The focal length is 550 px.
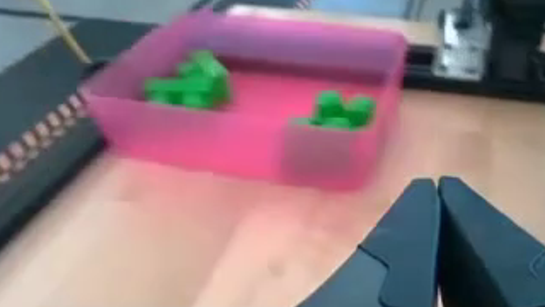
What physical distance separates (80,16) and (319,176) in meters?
2.848

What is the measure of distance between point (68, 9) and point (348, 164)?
300.6 centimetres

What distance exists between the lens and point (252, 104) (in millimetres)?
572

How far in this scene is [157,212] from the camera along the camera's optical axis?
464 mm

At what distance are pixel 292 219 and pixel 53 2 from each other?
3126 mm

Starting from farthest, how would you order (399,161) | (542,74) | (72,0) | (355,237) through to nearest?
(72,0), (542,74), (399,161), (355,237)

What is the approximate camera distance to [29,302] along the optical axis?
0.405m

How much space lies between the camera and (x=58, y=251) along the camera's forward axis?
17.38 inches

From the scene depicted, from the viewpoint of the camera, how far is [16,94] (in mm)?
2405

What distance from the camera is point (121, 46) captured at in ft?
8.825

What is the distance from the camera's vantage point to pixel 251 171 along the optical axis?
47.9 centimetres

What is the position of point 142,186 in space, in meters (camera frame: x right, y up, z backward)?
(-0.105, -0.027, -0.492)

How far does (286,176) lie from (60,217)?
0.580ft

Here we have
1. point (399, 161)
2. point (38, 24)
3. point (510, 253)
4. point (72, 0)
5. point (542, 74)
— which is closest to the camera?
point (510, 253)

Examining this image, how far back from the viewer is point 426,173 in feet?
1.528

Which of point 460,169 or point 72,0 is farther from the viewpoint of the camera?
point 72,0

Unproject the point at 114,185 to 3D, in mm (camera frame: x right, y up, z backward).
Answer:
(-128, -25, -497)

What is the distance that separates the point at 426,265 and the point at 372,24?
2.239ft

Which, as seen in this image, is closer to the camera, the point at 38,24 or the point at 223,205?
the point at 223,205

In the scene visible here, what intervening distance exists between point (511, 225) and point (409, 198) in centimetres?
1.9

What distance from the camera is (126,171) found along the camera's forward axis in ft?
1.677

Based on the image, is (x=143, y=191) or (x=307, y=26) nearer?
(x=143, y=191)

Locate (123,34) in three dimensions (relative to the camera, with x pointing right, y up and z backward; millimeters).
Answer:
(-701, 575, -2805)
